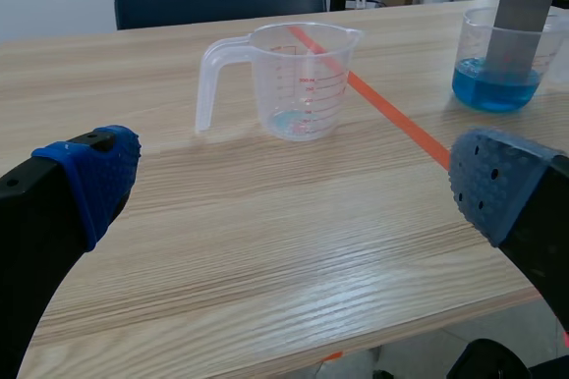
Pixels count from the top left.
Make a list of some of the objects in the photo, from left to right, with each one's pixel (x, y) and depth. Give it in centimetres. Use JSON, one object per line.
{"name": "clear plastic measuring cup", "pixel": [300, 70], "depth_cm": 29.5}
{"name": "clear plastic measuring cup", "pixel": [497, 70], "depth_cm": 36.3}

